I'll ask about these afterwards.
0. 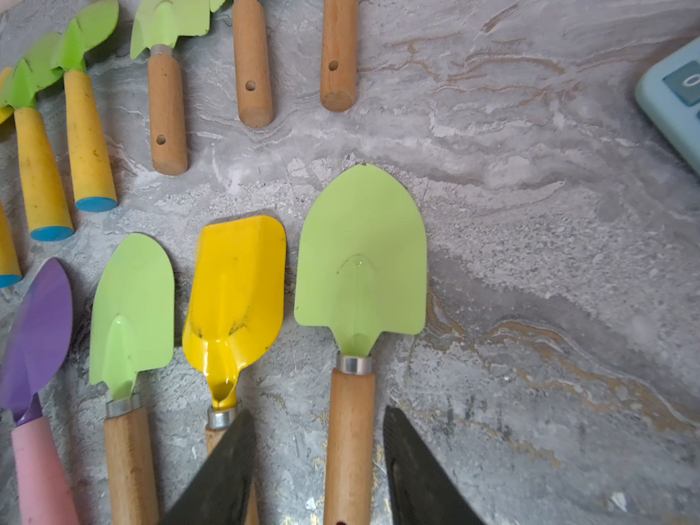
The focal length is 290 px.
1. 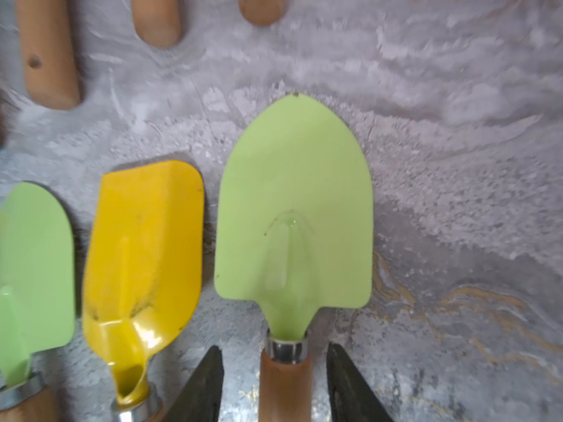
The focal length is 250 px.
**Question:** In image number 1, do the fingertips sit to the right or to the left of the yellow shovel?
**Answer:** right

